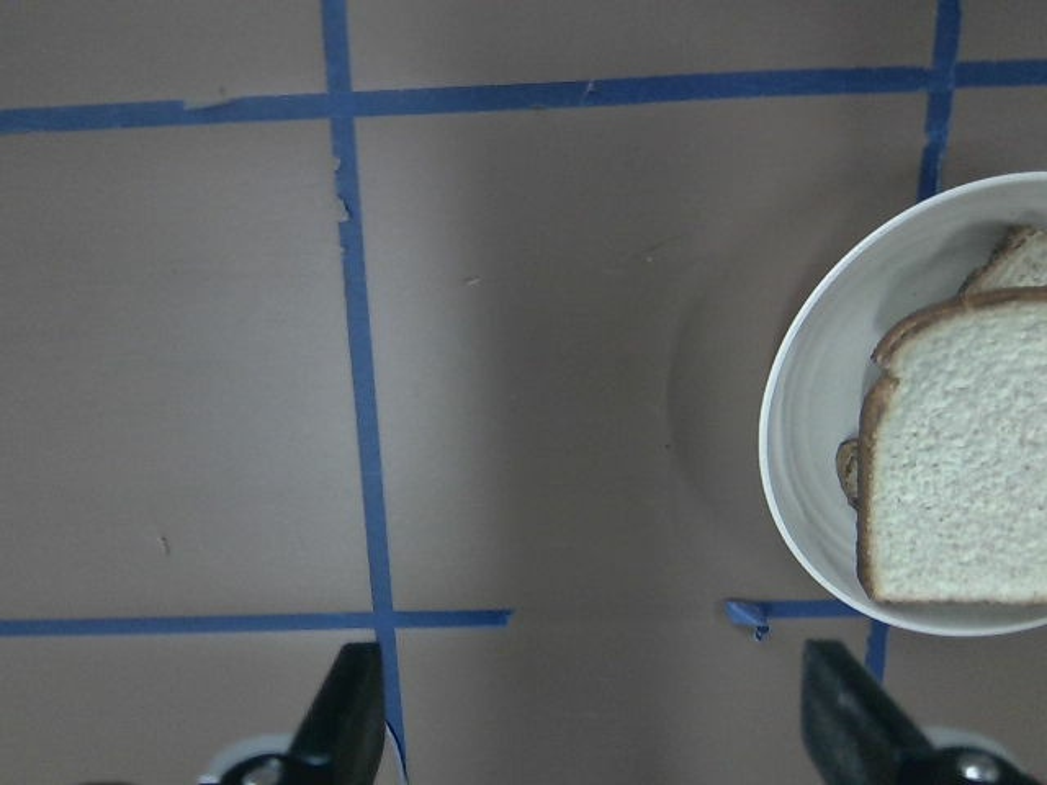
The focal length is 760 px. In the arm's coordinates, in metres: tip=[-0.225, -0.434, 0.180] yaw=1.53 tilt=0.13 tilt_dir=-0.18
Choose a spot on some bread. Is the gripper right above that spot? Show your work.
Bread: pixel (954, 424)
Where the gripper would land: (565, 423)
Error right in the image ≈ 0.153 m
Error up in the image ≈ 0.009 m
Image right, in the arm's axes = (cos(yaw), sin(yaw)) = (cos(1.53), sin(1.53)) = (0.041, 0.999)
Image up, in the arm's axes = (-sin(yaw), cos(yaw)) = (-0.999, 0.041)
Move = error right × image right + error up × image up = 0.153 × (0.041, 0.999) + 0.009 × (-0.999, 0.041) = (-0.003, 0.153) m
Goal = tip + move = (-0.225, -0.434) + (-0.003, 0.153) = (-0.228, -0.281) m
Length of the move = √((-0.003)² + 0.153²) = 0.153 m
Lined up (within 0.02 m)? 0.153 ≥ 0.02, so no
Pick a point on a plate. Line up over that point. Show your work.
Plate: pixel (910, 265)
Where the gripper would land: (565, 423)
Error right in the image ≈ 0.145 m
Error up in the image ≈ 0.069 m
Image right, in the arm's axes = (cos(yaw), sin(yaw)) = (cos(1.53), sin(1.53)) = (0.041, 0.999)
Image up, in the arm's axes = (-sin(yaw), cos(yaw)) = (-0.999, 0.041)
Move = error right × image right + error up × image up = 0.145 × (0.041, 0.999) + 0.069 × (-0.999, 0.041) = (-0.063, 0.148) m
Goal = tip + move = (-0.225, -0.434) + (-0.063, 0.148) = (-0.288, -0.286) m
Length of the move = √((-0.063)² + 0.148²) = 0.161 m
Already lined up (within 0.02 m)? 0.161 ≥ 0.02, so no
